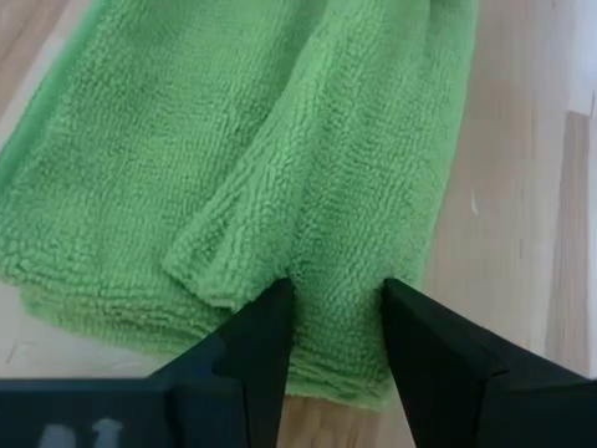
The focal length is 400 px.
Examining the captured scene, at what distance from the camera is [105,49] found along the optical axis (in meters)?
0.112

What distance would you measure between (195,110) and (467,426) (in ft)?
0.334

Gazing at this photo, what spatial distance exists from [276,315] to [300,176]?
3.9cm

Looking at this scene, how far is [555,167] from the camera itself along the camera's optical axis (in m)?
0.136

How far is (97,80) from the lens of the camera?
0.110 meters

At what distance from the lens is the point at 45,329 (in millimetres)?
103

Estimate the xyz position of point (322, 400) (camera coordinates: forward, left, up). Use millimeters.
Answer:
(106, -6, -47)

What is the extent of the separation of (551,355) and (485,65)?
0.326 feet

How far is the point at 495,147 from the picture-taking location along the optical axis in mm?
135

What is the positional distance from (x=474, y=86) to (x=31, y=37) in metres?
0.148

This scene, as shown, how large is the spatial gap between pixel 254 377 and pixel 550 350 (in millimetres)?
97

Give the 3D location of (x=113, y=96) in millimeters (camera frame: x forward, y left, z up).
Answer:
(113, 52, 36)

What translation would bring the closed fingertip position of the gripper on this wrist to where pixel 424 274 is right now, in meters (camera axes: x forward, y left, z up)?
(0.009, -0.028, 0.005)

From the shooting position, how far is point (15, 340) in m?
0.102

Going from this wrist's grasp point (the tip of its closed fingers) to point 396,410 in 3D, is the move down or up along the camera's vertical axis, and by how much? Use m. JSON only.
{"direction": "down", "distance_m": 0.031}

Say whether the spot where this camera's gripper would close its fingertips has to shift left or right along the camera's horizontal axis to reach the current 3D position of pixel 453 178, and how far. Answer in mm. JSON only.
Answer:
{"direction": "right", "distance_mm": 41}

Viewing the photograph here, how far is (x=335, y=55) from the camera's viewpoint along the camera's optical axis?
0.115 m

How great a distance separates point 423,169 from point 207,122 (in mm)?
65

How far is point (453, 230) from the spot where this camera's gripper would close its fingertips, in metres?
0.045

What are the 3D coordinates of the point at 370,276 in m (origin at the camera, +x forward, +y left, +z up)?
(0.105, -0.019, -0.014)

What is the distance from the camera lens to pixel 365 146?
0.115 metres

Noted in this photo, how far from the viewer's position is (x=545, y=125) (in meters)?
0.140
